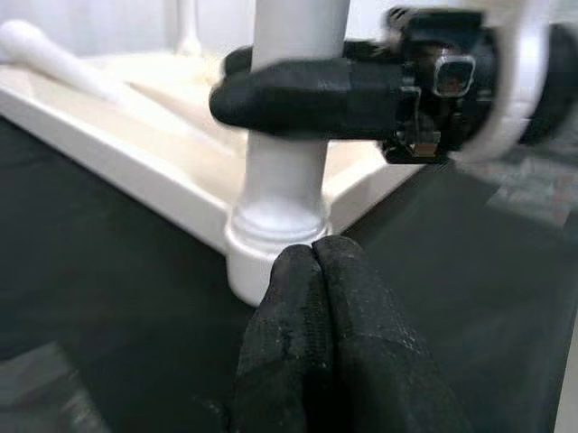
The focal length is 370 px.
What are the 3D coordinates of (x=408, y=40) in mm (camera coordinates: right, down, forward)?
(34, -52, 108)

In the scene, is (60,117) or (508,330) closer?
(508,330)

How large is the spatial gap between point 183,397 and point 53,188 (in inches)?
6.88

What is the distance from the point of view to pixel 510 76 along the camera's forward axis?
0.10 meters

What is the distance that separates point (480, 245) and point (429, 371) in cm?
21.9

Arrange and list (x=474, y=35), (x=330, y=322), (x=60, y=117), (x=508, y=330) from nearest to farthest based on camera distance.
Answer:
(x=330, y=322) → (x=474, y=35) → (x=508, y=330) → (x=60, y=117)

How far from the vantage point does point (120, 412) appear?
0.425 feet

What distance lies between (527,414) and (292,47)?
0.554 ft

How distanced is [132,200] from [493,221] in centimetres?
25.9

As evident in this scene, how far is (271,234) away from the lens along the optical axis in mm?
152

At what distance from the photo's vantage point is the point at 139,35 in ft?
1.72

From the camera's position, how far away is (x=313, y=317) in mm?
63

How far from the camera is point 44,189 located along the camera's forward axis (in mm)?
233

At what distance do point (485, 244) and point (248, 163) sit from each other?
183mm

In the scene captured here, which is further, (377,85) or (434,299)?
(434,299)

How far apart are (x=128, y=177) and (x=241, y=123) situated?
0.455 ft

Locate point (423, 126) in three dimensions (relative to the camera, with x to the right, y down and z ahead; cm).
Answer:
(4.0, -2.8, 11.4)

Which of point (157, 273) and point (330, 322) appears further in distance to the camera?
point (157, 273)

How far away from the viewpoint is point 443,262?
0.23m

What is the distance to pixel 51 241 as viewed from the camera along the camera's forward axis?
19.6 cm

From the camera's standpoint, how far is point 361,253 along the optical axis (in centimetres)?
8.6

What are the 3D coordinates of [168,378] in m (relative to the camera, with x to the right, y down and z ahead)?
(-0.049, 0.064, 0.143)

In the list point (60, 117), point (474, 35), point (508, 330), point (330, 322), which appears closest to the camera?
point (330, 322)
